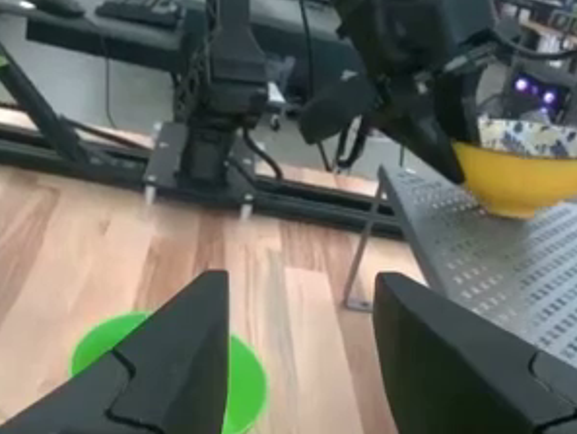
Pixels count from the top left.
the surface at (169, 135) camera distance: 31.3 in
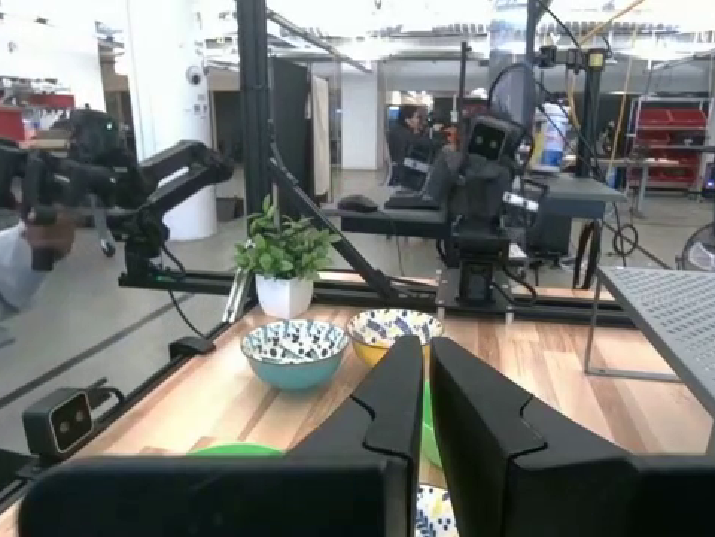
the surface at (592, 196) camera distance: 46.1 in
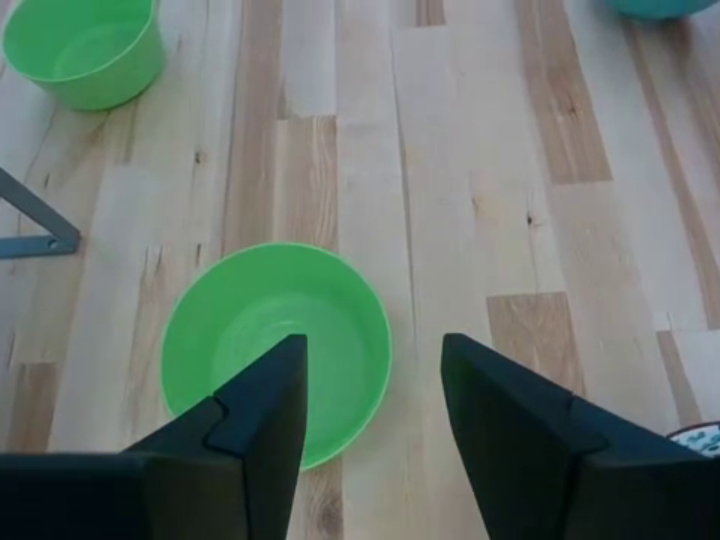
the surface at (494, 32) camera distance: 14.9 in
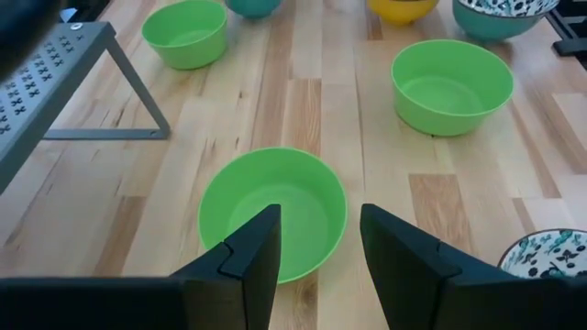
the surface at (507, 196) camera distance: 10.8 in
